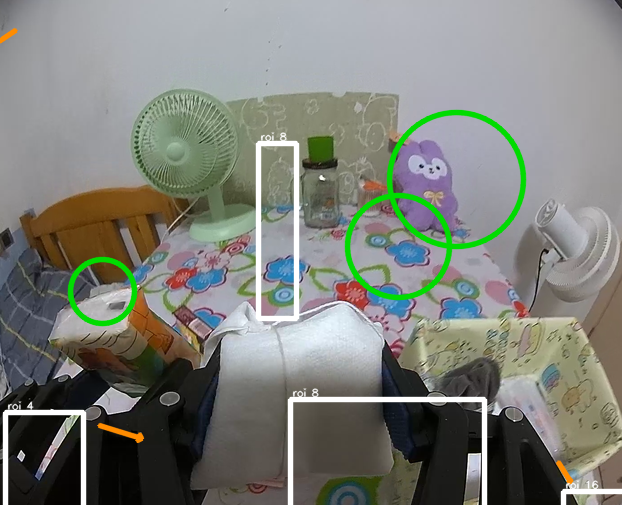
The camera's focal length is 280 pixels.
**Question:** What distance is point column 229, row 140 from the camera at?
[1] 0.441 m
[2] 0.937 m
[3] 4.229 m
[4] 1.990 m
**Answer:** 1

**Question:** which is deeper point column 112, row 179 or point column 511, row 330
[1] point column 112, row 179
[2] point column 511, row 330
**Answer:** 1

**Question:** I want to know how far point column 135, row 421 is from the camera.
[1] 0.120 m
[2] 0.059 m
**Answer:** 2

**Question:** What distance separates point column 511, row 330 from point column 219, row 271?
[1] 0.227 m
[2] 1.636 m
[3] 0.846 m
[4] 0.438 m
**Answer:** 4

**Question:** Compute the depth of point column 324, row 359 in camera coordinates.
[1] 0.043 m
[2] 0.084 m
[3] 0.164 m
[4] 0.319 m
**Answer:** 2

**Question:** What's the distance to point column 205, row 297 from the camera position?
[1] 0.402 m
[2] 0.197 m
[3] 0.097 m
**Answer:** 1

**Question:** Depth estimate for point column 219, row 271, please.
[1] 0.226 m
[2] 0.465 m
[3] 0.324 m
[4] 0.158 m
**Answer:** 2

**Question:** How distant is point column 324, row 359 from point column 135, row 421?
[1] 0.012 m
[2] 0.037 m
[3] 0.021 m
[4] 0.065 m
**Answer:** 4

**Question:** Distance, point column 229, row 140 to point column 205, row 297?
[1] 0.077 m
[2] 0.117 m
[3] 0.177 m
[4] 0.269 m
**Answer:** 4

